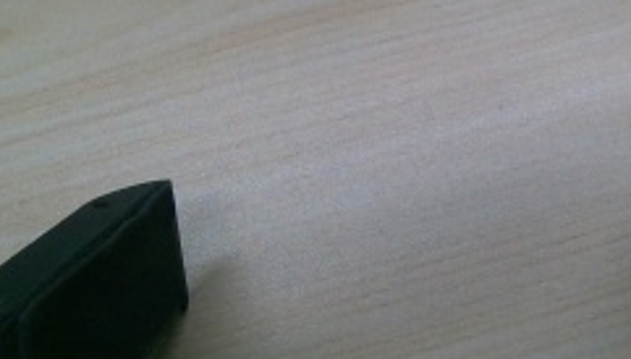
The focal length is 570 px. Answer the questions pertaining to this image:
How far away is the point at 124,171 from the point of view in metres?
0.121

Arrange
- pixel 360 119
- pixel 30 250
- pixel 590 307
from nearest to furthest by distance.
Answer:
pixel 30 250 < pixel 590 307 < pixel 360 119

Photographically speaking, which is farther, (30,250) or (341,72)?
(341,72)

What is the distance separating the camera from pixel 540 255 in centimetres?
10.0

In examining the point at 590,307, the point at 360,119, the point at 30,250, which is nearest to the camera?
the point at 30,250

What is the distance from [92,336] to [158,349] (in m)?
0.034

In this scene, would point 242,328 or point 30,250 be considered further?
point 242,328

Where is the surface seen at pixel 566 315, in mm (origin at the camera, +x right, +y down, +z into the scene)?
(44, 24, 95)

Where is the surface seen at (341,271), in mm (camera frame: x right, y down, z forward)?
(5, 17, 105)

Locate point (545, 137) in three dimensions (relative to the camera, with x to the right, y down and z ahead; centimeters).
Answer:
(4.7, -0.9, 11.0)

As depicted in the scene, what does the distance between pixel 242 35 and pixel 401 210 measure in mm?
55

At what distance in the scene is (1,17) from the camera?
0.144 meters

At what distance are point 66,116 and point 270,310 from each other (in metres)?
0.063

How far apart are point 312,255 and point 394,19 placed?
0.187ft

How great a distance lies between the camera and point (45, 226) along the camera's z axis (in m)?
0.119

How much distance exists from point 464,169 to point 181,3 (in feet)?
0.251

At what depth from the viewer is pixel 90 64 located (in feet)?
0.440

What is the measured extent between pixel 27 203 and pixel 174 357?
45 mm

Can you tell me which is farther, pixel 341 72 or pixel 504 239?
pixel 341 72

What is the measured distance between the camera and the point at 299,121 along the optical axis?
0.120 metres

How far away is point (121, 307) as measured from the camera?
78 mm

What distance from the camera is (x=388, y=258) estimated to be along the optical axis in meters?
0.105

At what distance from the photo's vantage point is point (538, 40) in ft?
0.392
